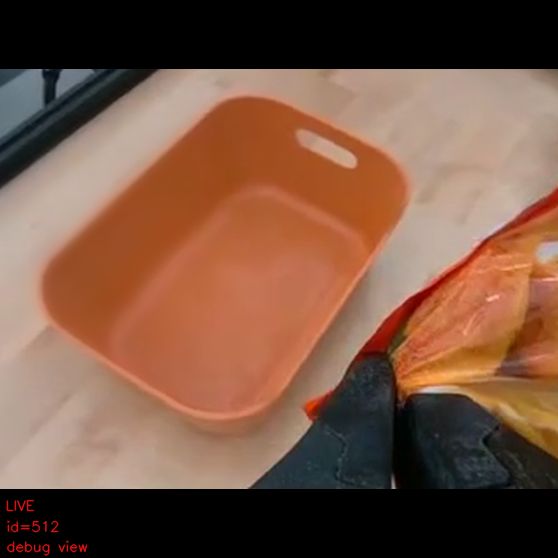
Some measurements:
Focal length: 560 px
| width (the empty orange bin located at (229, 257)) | 15 cm. |
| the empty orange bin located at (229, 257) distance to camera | 40 cm. |
